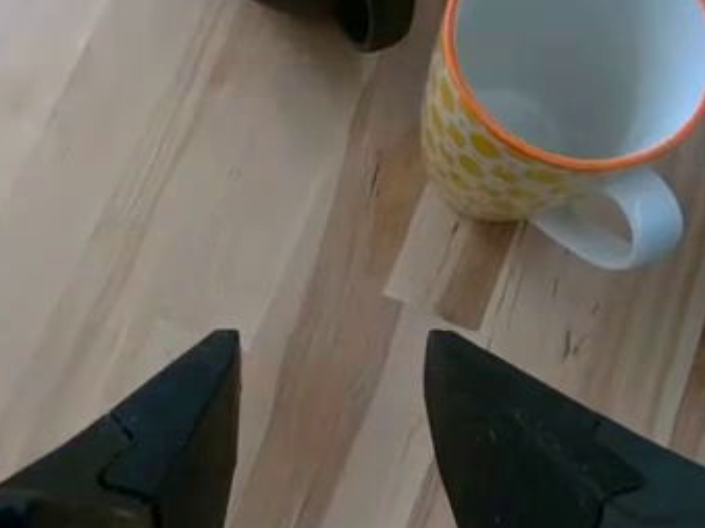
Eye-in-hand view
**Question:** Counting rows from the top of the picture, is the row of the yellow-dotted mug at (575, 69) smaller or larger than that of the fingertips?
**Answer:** smaller

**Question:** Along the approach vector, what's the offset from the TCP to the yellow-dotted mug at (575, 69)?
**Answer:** approximately 18.0 centimetres

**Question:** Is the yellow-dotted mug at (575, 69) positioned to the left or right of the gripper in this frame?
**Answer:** right

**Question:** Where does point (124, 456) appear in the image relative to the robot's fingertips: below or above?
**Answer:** below

